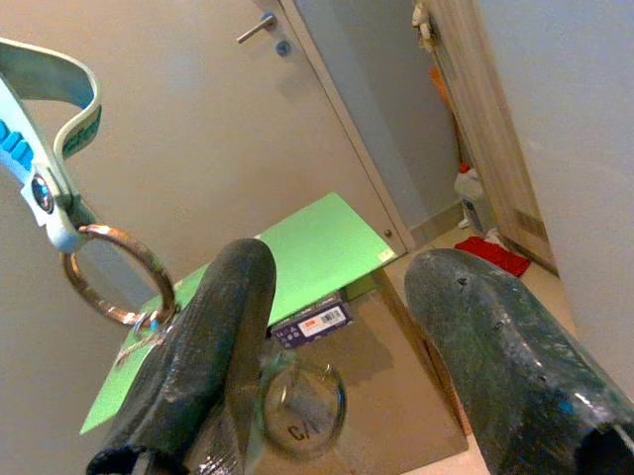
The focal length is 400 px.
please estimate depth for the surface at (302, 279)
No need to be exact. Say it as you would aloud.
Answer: Seventy-five centimetres.
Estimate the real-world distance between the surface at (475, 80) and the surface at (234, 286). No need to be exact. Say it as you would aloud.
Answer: One hundred centimetres.
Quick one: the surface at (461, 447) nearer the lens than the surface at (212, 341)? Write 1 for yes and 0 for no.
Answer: 0
